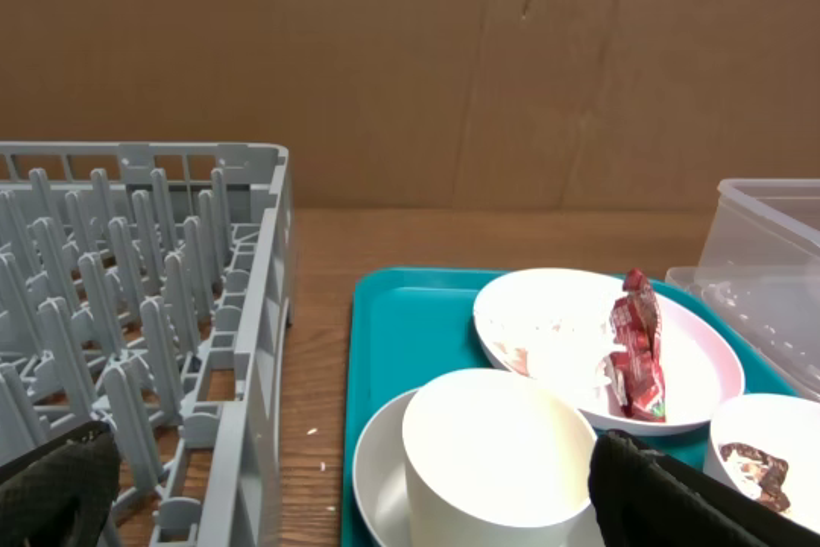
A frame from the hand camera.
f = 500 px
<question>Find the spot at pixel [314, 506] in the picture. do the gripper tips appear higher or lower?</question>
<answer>higher</answer>
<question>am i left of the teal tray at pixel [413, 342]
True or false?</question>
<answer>true</answer>
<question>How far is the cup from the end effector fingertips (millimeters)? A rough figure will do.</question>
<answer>~120 mm</answer>
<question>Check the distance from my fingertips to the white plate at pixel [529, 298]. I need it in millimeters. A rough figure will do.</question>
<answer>~363 mm</answer>
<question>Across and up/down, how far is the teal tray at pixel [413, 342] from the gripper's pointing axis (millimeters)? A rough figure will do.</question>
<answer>45 mm right, 144 mm down</answer>
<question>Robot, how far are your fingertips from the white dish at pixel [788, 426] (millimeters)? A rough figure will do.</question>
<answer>~304 mm</answer>
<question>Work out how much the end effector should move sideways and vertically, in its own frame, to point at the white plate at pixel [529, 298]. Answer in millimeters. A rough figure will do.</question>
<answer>149 mm right, 133 mm down</answer>
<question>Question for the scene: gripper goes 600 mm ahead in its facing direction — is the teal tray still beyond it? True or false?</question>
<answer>false</answer>
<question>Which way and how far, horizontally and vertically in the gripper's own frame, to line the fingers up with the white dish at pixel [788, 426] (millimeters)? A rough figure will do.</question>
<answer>242 mm right, 123 mm down</answer>
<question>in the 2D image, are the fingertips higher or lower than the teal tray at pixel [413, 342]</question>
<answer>lower</answer>
